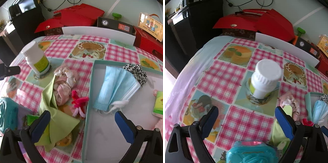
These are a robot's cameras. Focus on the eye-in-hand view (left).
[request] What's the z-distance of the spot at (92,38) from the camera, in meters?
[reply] 0.298 meters.
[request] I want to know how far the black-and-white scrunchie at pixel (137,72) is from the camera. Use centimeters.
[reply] 16.2 centimeters.
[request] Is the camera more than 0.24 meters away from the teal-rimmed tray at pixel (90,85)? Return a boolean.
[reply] False
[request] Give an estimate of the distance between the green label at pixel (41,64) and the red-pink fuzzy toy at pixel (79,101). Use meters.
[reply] 0.156 meters.
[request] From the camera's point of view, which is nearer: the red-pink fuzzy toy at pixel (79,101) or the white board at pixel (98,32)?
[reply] The red-pink fuzzy toy.
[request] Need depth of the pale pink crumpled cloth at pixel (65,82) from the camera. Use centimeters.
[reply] 17.7 centimeters.
